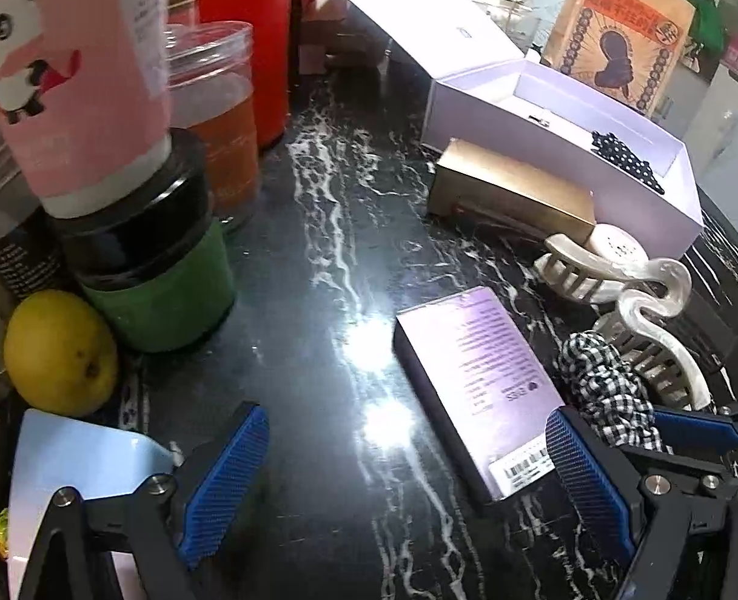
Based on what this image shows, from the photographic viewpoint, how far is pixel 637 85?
0.31 metres

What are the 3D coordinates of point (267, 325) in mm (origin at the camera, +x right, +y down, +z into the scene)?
(-47, 11, 166)

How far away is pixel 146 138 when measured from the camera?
0.10 meters

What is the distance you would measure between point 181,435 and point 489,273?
0.561 ft

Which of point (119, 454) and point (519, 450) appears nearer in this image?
point (119, 454)

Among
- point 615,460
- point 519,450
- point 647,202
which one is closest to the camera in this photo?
point 615,460

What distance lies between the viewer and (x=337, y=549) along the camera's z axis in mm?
111

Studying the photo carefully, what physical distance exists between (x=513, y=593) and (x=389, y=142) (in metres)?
0.29

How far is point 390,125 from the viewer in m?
0.29

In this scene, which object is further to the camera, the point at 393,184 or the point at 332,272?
the point at 393,184

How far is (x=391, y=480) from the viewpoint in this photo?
0.13m

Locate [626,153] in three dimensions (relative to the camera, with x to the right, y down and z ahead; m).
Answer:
(0.247, -0.145, 0.280)

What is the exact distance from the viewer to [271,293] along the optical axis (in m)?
0.18

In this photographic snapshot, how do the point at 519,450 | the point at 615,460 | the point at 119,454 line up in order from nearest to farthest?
the point at 615,460
the point at 119,454
the point at 519,450

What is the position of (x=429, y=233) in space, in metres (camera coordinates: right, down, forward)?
(0.034, -0.038, 0.212)

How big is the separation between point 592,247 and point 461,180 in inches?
3.52

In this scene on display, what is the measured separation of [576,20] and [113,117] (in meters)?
0.45

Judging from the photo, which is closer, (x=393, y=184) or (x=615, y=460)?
(x=615, y=460)

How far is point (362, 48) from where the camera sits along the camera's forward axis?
1.150 ft

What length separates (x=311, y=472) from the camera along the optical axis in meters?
0.13

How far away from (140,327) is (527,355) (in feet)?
0.53

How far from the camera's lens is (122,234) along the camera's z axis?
0.325 feet

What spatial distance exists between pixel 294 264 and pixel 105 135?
0.12 m
